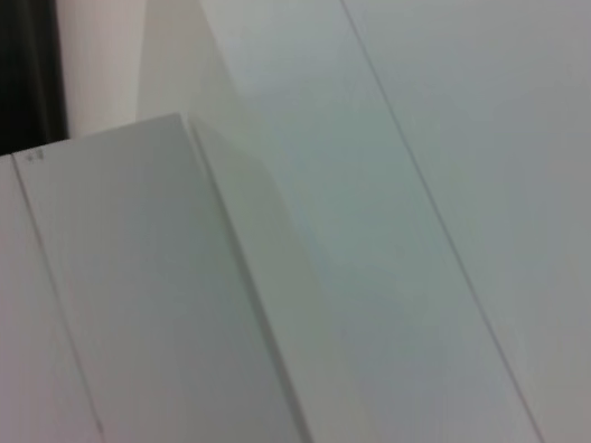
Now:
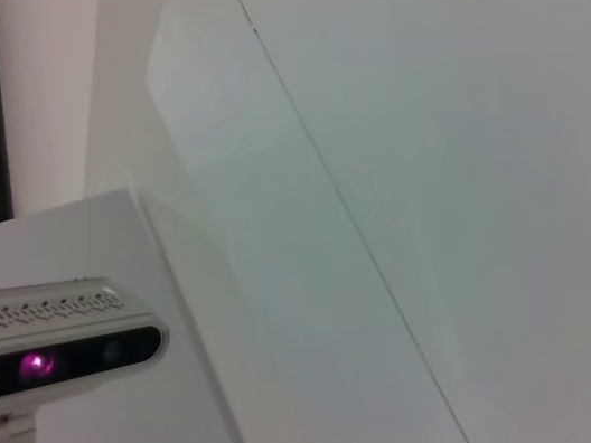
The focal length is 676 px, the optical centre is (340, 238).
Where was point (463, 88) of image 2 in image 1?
[547, 10]
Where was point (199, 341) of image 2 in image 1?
[247, 272]
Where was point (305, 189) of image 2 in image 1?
[361, 120]
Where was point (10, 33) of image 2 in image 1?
out of view
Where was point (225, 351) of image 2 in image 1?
[272, 284]
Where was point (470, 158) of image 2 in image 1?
[548, 89]
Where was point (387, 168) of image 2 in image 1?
[453, 99]
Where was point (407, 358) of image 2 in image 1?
[461, 303]
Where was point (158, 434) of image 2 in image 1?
[204, 360]
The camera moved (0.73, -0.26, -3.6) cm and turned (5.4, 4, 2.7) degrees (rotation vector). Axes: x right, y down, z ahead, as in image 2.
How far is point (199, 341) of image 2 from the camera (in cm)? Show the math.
Same point in image 1: (247, 272)
Lens distortion: small
Without the rotation = (247, 272) rotated by (-5.4, -4, -2.7) degrees = (200, 343)
Parallax in y = 343 - 341 = 2 px, too small to triangulate
Depth ~ 151.4 cm
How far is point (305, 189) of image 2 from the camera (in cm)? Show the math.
Same point in image 1: (361, 120)
Lens distortion: small
Without the rotation = (361, 120) rotated by (-5.4, -4, -2.7) degrees = (310, 185)
Parallax in x = 310 - 305 = 5 px, too small to triangulate
Depth ~ 84.0 cm
